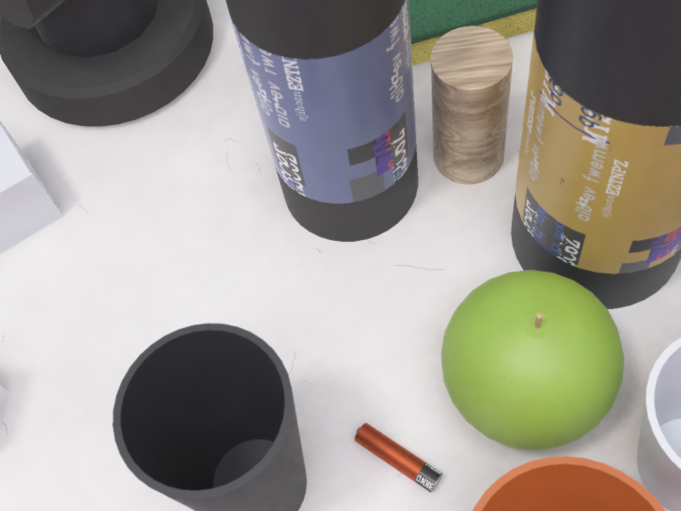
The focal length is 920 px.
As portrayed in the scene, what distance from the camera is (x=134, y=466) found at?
33.4 cm

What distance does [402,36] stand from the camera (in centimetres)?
38.8

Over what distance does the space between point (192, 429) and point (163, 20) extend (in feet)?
0.843

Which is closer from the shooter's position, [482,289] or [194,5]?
[482,289]

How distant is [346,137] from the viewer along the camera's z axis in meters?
0.415

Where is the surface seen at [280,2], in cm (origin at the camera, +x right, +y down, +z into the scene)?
(-2.2, -9.4, 34.1)

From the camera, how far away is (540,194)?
0.409 m

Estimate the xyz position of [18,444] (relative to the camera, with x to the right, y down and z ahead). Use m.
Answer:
(-0.162, 0.095, 0.463)

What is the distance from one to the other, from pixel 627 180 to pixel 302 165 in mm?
153

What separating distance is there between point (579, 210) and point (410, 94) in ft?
0.317

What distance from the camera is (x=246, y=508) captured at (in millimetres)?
361

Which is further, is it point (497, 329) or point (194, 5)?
point (194, 5)

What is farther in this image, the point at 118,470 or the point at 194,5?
the point at 194,5

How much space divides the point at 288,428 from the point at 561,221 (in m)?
0.159

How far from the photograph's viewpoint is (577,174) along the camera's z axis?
372mm

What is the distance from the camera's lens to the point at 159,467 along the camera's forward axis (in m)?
0.369

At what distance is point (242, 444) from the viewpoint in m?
0.447
